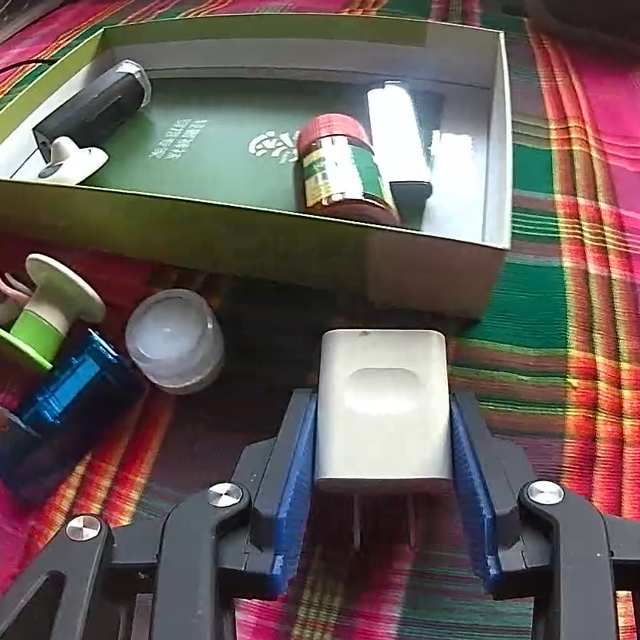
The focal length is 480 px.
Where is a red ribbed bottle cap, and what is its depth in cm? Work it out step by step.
Location: (331, 123)
Opposite edges: (297, 137), (363, 127)
Size in the image = sqrt((363 - 297)^2 + (137 - 127)^2) = 67 px
Physical size: about 2.4 cm
Distance from the camera = focal length * physical size / size in the image = 480 * 2.4 / 67 = 17.2 cm
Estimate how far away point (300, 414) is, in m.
0.11
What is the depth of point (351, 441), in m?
0.10
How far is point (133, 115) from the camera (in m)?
0.22
